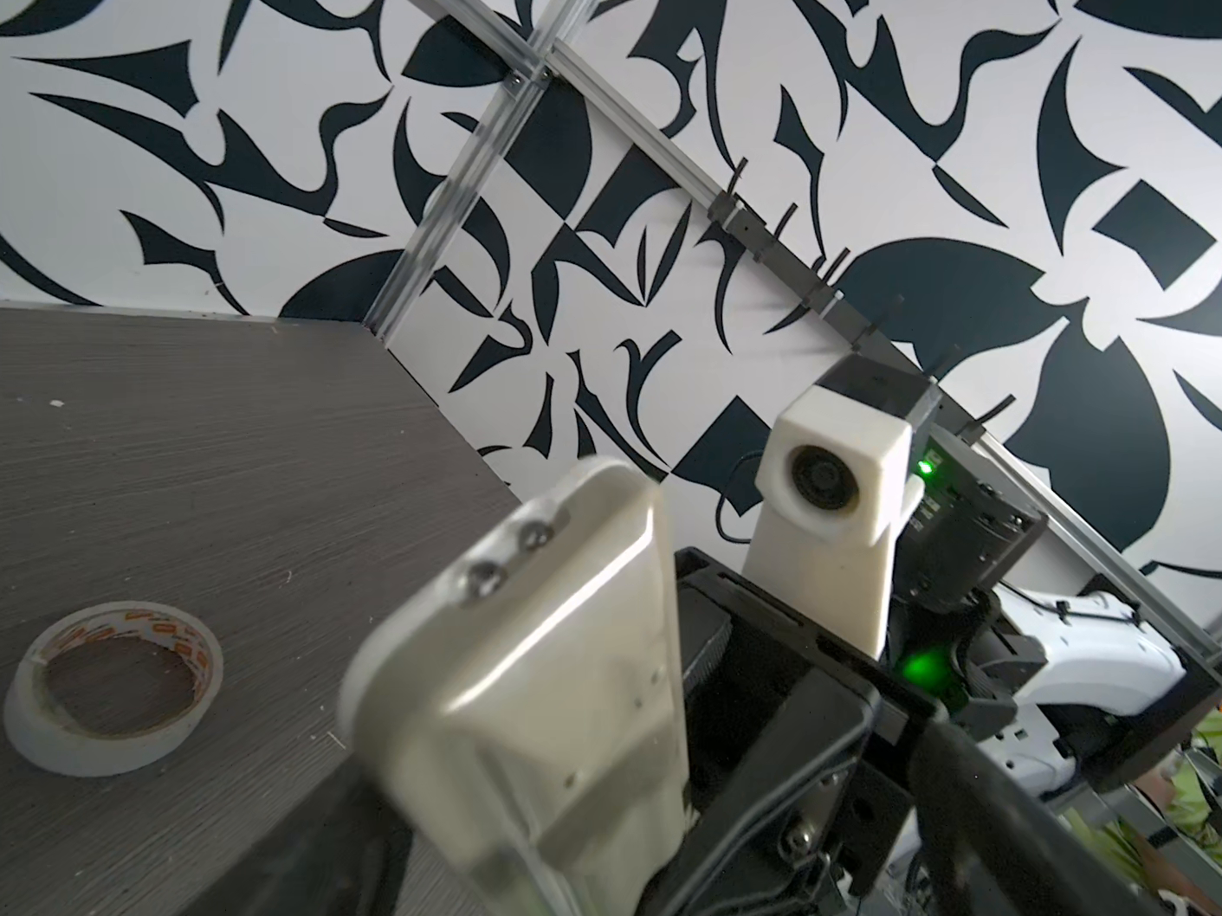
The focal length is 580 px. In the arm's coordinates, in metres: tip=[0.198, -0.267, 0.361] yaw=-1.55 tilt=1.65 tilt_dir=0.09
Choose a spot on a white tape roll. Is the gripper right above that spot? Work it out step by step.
White tape roll: at (59, 746)
Where the gripper would land: (654, 766)
Offset right in the image ~ -0.139 m
Offset up in the image ~ 0.162 m
Image right, in the arm's axes = (cos(yaw), sin(yaw)) = (cos(-1.55), sin(-1.55)) = (0.021, -1.000)
Image up, in the arm's axes = (-sin(yaw), cos(yaw)) = (1.000, 0.021)
Move = offset right * image right + offset up * image up = -0.139 * (0.021, -1.000) + 0.162 * (1.000, 0.021) = (0.159, 0.142) m
Goal = tip + move = (0.198, -0.267) + (0.159, 0.142) = (0.357, -0.125) m
Distance to move = sqrt(0.159**2 + 0.142**2) = 0.213 m
Lined up (within 0.02 m)? 0.213 >= 0.02, so no
